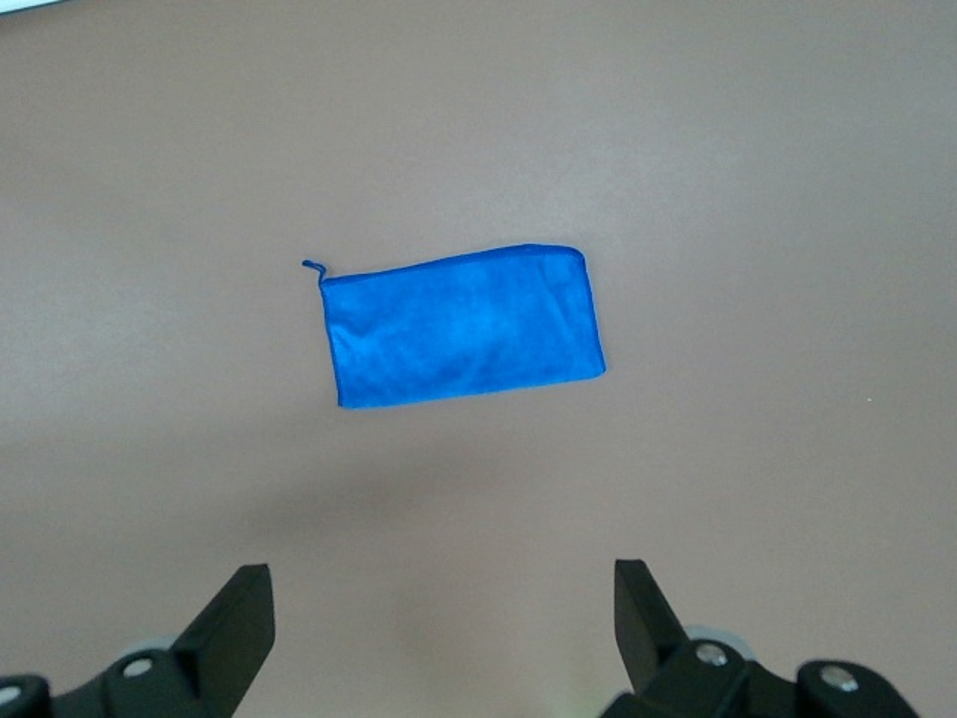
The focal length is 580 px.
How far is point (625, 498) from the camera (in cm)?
65.0
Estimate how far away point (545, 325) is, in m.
0.629
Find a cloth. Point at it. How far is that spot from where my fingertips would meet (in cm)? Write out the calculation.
Where the fingertips would meet: pixel (444, 572), depth ≈ 16.4 cm
Cloth: pixel (497, 320), depth ≈ 63.0 cm
Ahead = object depth − fingertip depth = 63.0 − 16.4 = 46.6 cm
Right of the fingertips ≈ 2.7 cm
Down from the fingertips ≈ -10.4 cm
Distance = √(ahead² + right² + down²) = √(46.6² + 2.7² + (-10.4)²) = 47.8 cm
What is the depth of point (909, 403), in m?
0.628
